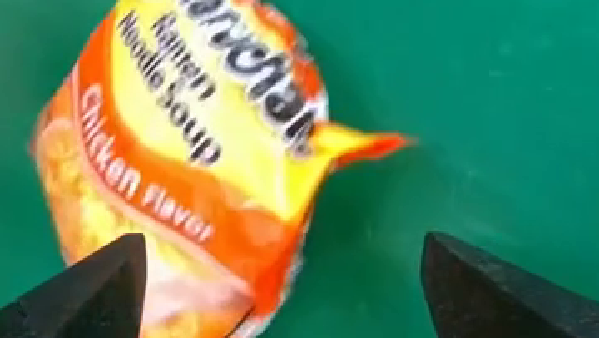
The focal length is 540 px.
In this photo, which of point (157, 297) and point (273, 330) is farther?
point (273, 330)

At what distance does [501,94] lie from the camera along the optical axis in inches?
5.95

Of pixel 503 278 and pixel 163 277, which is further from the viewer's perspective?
pixel 163 277

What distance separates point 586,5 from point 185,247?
120 mm

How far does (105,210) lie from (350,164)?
0.241 feet

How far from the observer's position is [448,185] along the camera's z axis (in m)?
0.152

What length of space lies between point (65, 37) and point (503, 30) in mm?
200

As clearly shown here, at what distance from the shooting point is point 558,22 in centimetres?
14.8

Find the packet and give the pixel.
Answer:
(202, 198)

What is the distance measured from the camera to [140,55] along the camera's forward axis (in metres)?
0.158

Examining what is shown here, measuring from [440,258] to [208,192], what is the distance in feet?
0.200

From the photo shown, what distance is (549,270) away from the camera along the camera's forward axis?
0.136m

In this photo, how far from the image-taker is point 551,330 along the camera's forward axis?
72mm

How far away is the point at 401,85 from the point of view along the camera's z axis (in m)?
0.166

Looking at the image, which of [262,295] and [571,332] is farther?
[262,295]

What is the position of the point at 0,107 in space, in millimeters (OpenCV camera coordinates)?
(-157, -32, 271)

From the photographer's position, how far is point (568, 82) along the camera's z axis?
0.144m

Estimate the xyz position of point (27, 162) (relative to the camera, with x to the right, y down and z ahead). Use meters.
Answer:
(-0.130, -0.003, 0.248)
